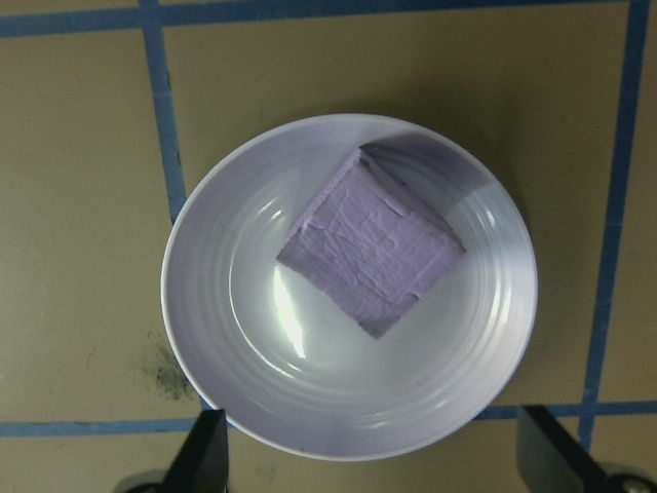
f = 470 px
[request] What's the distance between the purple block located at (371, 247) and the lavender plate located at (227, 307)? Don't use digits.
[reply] ten centimetres
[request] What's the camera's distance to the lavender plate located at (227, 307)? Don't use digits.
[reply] twenty-seven centimetres
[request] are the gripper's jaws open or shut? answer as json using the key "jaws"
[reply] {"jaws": "open"}
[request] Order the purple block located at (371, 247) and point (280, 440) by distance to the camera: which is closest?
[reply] the purple block located at (371, 247)
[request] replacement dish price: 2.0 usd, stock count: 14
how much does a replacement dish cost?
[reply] a replacement dish costs 2.0 usd.
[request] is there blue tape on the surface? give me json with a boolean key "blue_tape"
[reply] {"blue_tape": true}
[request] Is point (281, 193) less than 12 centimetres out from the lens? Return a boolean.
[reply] false
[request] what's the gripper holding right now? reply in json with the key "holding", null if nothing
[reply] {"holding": null}
